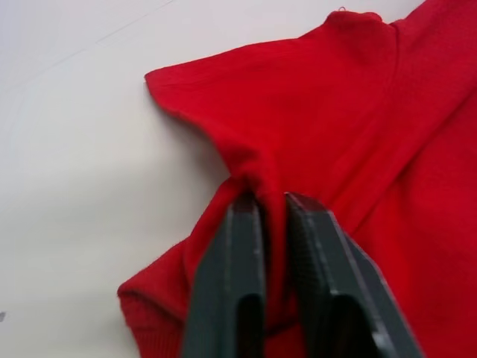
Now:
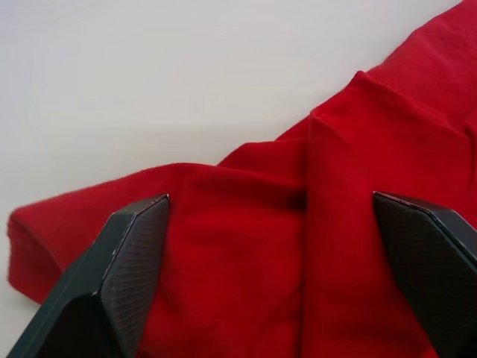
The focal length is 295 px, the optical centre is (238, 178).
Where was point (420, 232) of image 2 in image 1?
on the gripper
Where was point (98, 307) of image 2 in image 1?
on the gripper
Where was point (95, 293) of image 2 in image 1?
on the gripper
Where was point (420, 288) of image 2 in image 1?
on the gripper
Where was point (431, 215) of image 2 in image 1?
on the gripper
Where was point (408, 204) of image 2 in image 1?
on the gripper
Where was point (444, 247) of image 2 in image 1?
on the gripper
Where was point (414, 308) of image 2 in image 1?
on the gripper
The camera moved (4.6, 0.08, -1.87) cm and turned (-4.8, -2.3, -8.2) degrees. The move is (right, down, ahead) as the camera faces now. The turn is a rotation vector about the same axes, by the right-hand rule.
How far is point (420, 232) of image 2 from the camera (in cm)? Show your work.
Match in image 1: it moves with the camera, so can't triangulate
Depth by eye ≈ 7.2 cm
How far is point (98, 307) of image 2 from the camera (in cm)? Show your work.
Match in image 1: it moves with the camera, so can't triangulate
Depth by eye ≈ 5.5 cm
